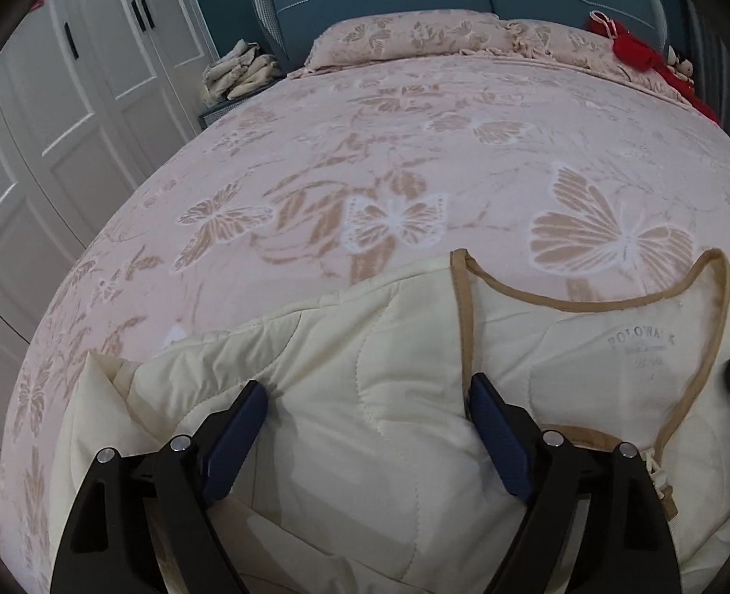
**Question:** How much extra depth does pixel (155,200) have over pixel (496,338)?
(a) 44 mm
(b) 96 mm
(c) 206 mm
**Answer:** c

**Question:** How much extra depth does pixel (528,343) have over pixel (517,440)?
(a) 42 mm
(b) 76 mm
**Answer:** a

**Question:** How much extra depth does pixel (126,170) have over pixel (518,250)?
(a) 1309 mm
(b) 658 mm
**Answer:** b

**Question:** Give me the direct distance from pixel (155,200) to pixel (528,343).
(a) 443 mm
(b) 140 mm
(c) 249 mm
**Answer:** a

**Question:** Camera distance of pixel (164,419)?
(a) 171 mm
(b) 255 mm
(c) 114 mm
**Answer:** c

